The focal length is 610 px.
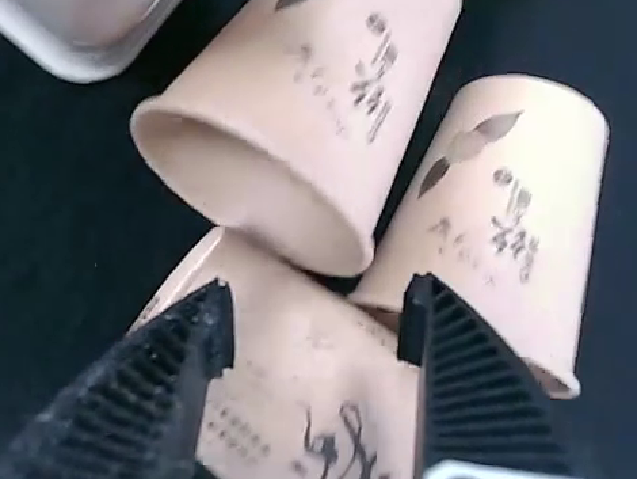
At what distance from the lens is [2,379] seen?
0.181m

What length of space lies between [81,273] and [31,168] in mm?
35

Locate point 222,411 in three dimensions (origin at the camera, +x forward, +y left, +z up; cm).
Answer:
(15.2, 2.4, -4.2)

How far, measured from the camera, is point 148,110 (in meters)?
0.148

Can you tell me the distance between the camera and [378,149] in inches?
6.17

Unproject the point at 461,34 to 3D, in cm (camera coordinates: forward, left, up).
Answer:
(24.1, -5.5, 7.9)

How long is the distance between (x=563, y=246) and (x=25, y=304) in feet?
0.530

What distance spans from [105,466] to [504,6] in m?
0.230

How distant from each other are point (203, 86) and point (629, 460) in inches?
10.29

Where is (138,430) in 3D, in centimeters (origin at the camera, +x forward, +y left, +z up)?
(9.0, 2.6, -2.8)

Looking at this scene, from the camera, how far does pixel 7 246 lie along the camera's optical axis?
179mm

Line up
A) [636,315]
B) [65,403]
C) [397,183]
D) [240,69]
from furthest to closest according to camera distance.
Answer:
[636,315]
[397,183]
[240,69]
[65,403]

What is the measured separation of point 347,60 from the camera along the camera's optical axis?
0.499 ft

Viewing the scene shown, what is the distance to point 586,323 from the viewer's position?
0.276 meters

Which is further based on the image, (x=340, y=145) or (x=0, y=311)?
(x=0, y=311)

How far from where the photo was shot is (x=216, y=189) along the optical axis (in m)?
0.196

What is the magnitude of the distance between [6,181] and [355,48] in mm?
109

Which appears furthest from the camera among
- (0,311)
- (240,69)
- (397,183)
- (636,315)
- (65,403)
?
(636,315)

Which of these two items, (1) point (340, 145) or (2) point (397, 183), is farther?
(2) point (397, 183)

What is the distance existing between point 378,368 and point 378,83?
7.4cm

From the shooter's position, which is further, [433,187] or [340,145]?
[433,187]

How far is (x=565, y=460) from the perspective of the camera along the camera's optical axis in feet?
0.285

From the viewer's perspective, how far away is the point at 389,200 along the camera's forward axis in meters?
0.231
